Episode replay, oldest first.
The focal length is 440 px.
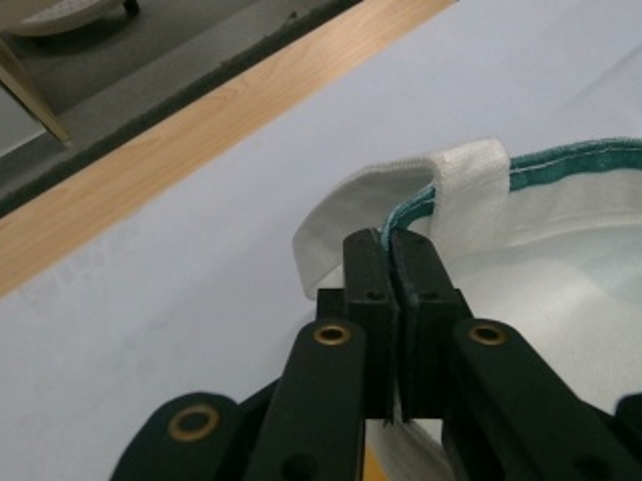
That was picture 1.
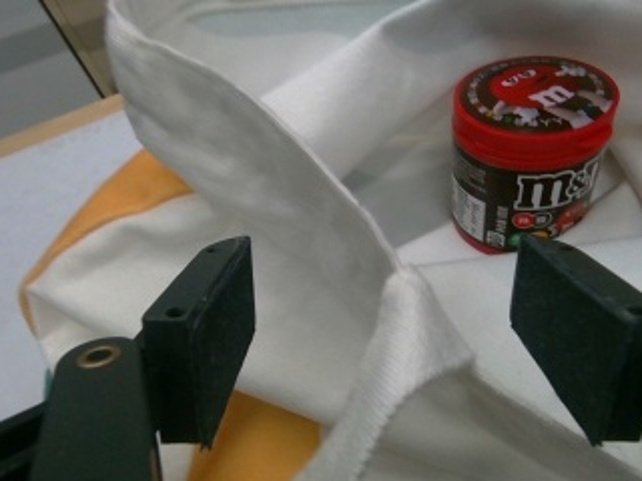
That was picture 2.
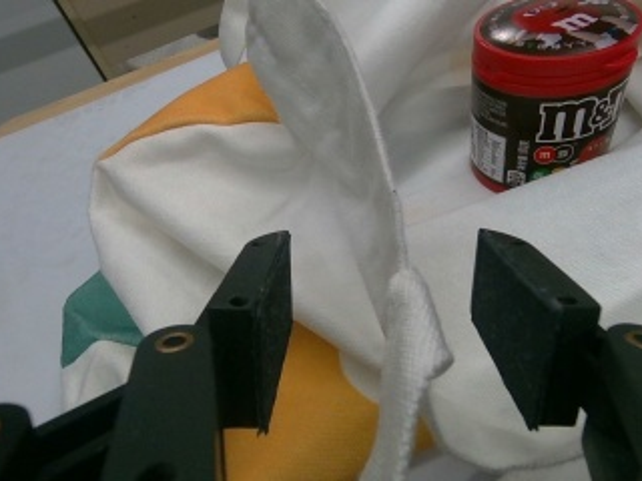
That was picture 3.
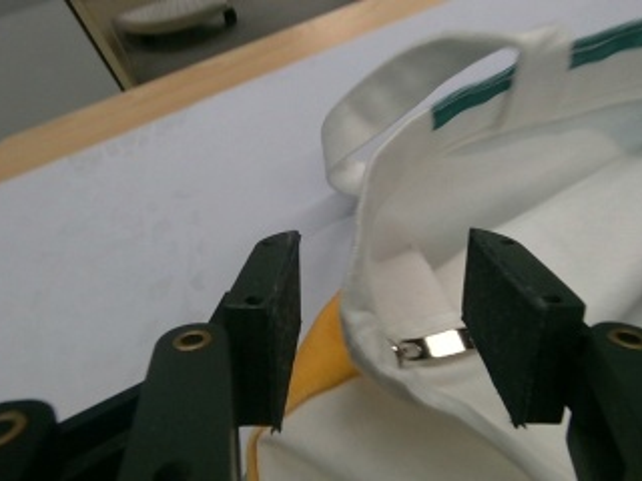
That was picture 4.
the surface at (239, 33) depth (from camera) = 1.63m
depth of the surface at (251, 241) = 0.24m
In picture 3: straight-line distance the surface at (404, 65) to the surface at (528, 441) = 0.18m
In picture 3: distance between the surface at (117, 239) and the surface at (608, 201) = 0.19m
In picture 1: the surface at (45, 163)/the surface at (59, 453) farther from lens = The surface at (45, 163)
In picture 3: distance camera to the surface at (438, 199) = 0.22m
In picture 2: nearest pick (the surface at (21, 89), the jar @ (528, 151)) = The jar @ (528, 151)
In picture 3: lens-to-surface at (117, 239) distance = 0.17m
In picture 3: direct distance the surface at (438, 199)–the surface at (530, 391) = 0.16m
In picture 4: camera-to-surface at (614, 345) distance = 0.06m
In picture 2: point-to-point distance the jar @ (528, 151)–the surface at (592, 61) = 0.07m
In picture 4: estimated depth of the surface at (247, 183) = 0.27m
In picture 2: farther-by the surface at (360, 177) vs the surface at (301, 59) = 0.06m
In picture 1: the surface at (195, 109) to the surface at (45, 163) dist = 1.07m
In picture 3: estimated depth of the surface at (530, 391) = 0.08m
